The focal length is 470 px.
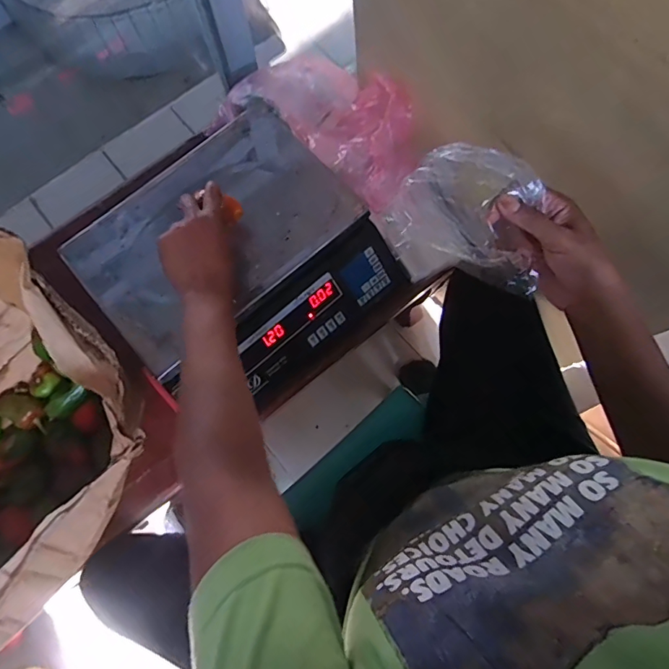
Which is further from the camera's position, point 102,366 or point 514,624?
point 102,366

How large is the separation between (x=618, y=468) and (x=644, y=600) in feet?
0.263

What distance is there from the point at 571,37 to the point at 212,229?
367 millimetres

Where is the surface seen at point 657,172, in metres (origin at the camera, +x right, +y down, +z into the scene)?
(0.274, -0.138, 0.398)

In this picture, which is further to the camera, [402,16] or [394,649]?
[402,16]

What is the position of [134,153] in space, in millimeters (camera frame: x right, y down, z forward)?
(-504, -455, 1178)

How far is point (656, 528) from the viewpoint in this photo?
25.4 centimetres

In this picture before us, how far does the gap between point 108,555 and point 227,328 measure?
13.70 inches

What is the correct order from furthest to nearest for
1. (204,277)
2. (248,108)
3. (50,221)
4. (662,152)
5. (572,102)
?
(50,221) → (248,108) → (204,277) → (572,102) → (662,152)

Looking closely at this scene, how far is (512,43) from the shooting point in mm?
422

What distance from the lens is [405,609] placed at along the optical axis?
0.854 ft

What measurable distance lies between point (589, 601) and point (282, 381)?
450mm

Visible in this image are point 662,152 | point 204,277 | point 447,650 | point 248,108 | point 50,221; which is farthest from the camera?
point 50,221

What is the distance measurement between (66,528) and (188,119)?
1.044 m

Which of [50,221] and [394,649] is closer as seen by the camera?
[394,649]

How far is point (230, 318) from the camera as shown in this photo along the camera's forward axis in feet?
1.586

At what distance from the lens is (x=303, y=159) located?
0.627 m

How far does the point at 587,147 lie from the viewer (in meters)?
0.437

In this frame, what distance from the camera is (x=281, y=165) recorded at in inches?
24.60

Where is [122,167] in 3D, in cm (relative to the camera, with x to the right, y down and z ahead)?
(-52.8, -41.5, 116.7)

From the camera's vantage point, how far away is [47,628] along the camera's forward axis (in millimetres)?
965

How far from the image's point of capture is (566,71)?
399mm

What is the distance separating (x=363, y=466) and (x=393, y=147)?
0.414 meters
